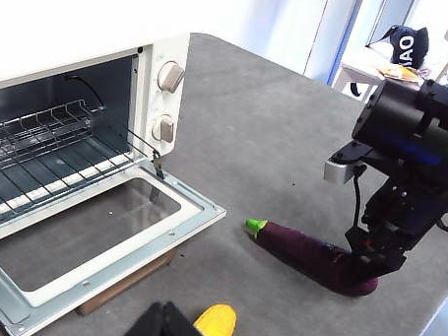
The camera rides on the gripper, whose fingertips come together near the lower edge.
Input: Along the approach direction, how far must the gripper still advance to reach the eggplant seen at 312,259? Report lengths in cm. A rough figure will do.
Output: 38cm more.
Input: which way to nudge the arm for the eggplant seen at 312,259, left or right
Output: It's right for the eggplant seen at 312,259.
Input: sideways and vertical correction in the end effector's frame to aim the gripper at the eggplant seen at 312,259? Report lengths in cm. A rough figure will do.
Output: Go 18cm to the right and 15cm down.
